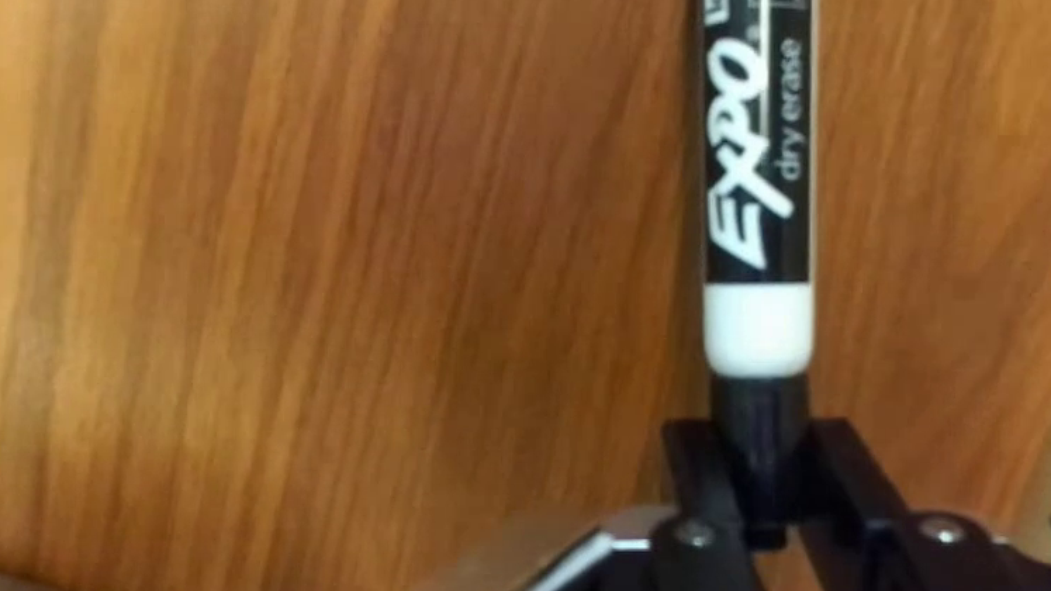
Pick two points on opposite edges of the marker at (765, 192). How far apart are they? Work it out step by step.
Real span ≈ 1.7 cm
Endpoints: (702, 192), (812, 192)
Span in the image = 812 - 702 = 110 px
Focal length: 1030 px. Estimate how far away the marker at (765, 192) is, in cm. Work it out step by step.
Depth = focal length · real span / span in the image = 1030 · 1.7 / 110 = 15.9 cm
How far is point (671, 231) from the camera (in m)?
0.187
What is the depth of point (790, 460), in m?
0.156
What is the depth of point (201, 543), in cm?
18.2
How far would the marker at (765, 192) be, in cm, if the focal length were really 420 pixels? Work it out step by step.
Depth = focal length · real span / span in the image = 420 · 1.7 / 110 = 6.5 cm
